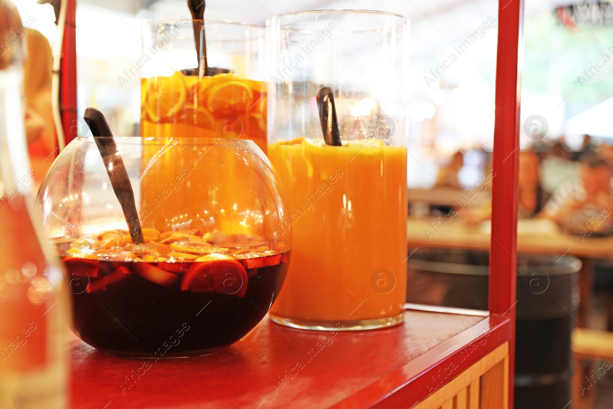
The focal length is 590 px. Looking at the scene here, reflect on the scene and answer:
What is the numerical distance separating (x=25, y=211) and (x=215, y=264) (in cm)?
23

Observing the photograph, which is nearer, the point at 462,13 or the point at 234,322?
the point at 234,322

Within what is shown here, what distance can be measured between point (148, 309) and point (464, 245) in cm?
260

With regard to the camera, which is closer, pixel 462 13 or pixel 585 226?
pixel 585 226

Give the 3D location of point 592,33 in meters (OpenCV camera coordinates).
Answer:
(3.05, -1.82, 6.33)

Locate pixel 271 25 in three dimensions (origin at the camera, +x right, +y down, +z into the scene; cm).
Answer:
(-4, -21, 69)

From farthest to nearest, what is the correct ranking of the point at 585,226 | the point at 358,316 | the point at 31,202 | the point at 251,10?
the point at 251,10, the point at 585,226, the point at 358,316, the point at 31,202

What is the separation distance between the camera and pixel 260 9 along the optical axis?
18.8 ft

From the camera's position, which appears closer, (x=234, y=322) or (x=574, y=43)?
(x=234, y=322)

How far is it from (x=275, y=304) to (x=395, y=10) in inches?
242

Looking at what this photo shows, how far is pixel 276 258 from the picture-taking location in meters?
0.53

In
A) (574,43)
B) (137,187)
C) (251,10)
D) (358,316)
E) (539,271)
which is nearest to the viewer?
(137,187)

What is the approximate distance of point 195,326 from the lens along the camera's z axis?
492mm

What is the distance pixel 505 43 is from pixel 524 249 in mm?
2285

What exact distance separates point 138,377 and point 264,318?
0.83ft

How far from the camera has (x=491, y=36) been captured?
22.5ft

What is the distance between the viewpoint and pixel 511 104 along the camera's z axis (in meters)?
0.68

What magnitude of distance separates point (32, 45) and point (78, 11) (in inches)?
165

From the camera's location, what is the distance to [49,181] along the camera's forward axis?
1.68 feet

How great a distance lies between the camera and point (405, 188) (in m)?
0.68

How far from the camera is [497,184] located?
2.27 feet

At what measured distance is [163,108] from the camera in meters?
0.64

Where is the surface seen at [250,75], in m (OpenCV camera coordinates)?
(-0.06, -0.15, 0.67)
